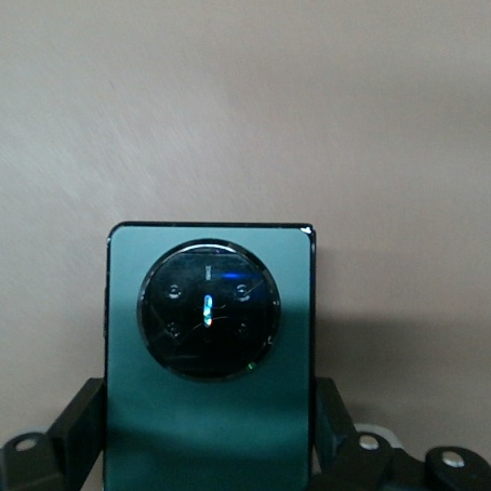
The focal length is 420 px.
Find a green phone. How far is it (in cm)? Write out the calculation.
Location: (210, 361)
Endpoints: (106, 356), (312, 357)
Size in pixels = sqrt((312 - 106)^2 + (357 - 356)^2) = 206 px
True size ≈ 6.8 cm
Depth = focal length * true size / size in pixels = 420 * 6.8 / 206 = 13.9 cm
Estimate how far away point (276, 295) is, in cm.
13.4
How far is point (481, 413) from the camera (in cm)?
17.9
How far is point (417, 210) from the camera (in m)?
0.182
